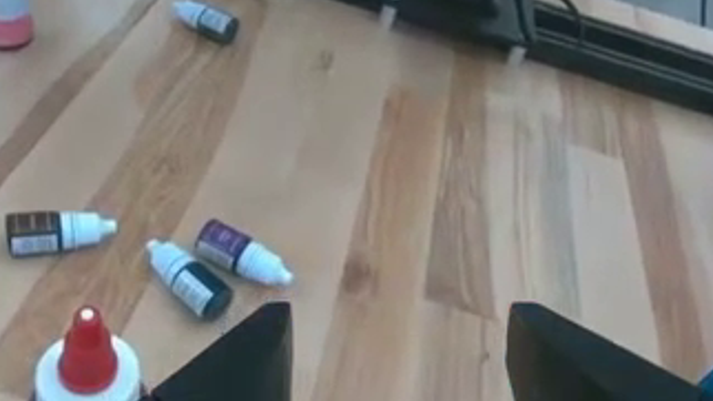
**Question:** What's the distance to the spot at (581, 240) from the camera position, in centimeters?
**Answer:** Roughly 44.0 cm

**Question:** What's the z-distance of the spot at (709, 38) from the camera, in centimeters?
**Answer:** Roughly 71.7 cm

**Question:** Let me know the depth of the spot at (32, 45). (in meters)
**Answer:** Roughly 0.443 m

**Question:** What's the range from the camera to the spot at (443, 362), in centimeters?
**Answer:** Roughly 34.6 cm

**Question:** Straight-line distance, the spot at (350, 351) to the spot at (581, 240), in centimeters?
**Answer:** Roughly 17.9 cm

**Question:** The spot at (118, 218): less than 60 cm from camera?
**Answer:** Yes

